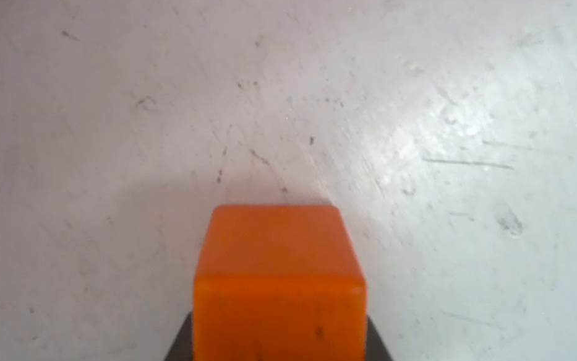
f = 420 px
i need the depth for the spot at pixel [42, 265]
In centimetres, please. That's 9.8 centimetres.
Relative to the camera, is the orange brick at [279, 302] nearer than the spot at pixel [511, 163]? yep
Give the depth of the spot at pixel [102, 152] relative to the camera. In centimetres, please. I'd say 9.0 centimetres.
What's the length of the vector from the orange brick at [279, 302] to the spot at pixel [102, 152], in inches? Approximately 1.9 inches.
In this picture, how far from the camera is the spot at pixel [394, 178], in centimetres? About 9.8 centimetres from the camera.
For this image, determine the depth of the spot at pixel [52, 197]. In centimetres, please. It's roughly 9.3 centimetres from the lens.
